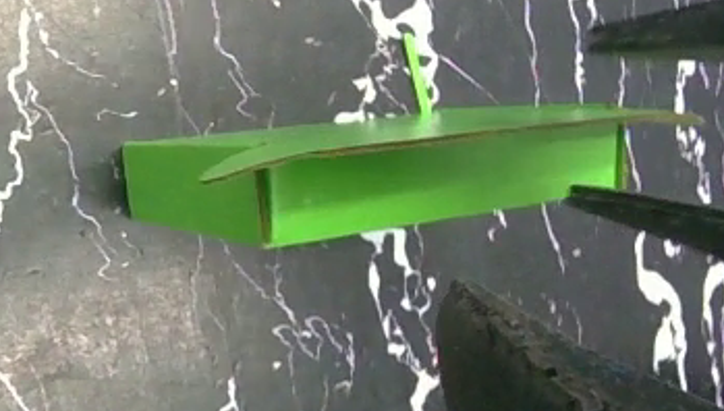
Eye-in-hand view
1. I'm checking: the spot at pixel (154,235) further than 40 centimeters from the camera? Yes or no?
no
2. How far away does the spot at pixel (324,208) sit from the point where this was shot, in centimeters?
22.0 centimeters
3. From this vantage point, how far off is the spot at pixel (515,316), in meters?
0.120 meters
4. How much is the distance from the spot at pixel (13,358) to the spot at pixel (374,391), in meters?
0.135 meters
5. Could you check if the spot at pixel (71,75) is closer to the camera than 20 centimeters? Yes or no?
no
